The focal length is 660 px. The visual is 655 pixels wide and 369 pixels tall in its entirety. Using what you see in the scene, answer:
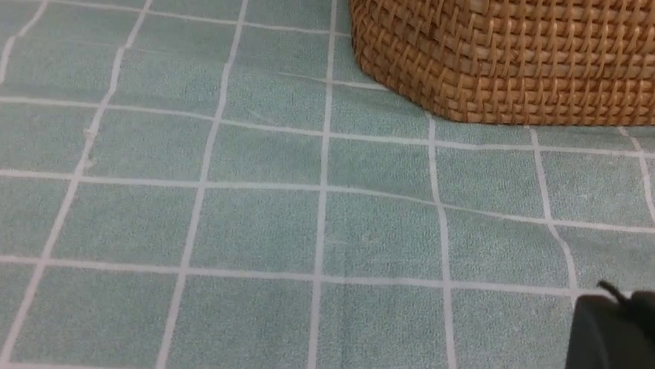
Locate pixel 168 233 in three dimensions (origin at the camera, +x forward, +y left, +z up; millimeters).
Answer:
(242, 57, -18)

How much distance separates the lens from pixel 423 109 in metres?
0.305

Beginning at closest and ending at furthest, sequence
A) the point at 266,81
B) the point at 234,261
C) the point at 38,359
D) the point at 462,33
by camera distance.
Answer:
1. the point at 38,359
2. the point at 234,261
3. the point at 462,33
4. the point at 266,81

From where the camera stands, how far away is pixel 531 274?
0.244m

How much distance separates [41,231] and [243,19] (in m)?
0.156

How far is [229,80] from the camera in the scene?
1.002ft

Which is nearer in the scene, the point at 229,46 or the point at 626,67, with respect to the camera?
the point at 626,67

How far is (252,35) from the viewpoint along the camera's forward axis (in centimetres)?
33.4

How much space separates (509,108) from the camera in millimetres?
293

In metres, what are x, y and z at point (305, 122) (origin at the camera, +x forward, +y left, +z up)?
(0.292, 0.010, 0.027)

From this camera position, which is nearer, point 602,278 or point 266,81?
point 602,278

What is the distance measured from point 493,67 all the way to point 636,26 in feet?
0.195

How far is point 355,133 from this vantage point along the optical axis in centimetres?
29.0

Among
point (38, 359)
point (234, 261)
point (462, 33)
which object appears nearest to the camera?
point (38, 359)

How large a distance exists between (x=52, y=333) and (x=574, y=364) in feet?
0.532

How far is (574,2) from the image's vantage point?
258 millimetres

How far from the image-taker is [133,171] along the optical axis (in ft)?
0.856

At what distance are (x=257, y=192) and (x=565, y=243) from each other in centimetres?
12.1

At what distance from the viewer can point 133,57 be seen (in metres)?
0.309

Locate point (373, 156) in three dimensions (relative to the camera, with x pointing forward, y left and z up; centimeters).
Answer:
(28.0, -2.0, 1.2)

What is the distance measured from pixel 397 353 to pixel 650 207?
0.135 m

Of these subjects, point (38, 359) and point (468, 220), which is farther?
point (468, 220)

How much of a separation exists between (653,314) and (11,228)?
8.26 inches
